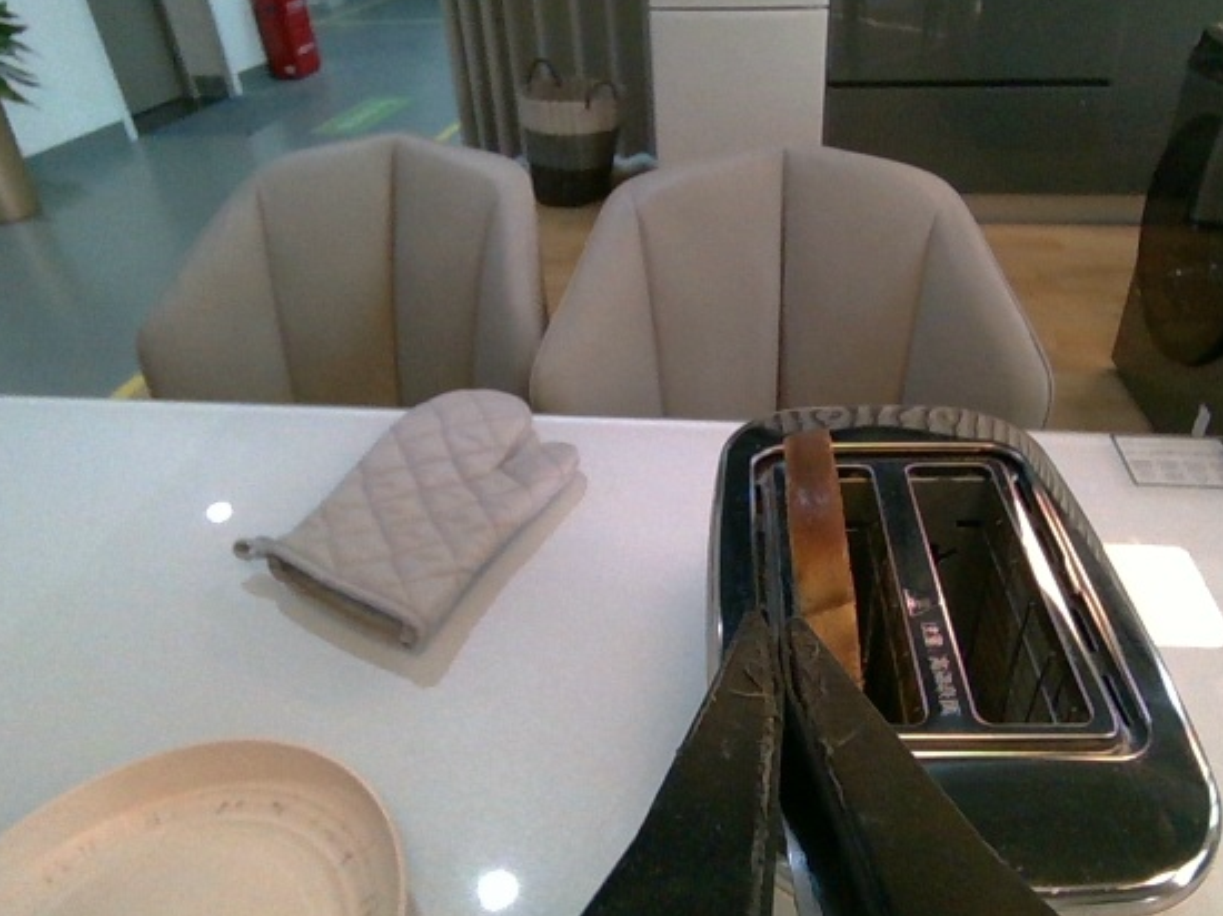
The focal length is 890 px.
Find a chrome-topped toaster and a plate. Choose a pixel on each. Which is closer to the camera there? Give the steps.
Chrome-topped toaster: at (1015, 670), depth ≈ 36.5 cm
Plate: at (219, 854), depth ≈ 43.7 cm
Comparison: 36.5 < 43.7
Answer: chrome-topped toaster
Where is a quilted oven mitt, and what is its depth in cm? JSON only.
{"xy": [461, 472], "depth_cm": 68.6}
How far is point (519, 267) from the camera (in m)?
0.904
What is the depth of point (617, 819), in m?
0.467
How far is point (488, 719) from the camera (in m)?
0.522
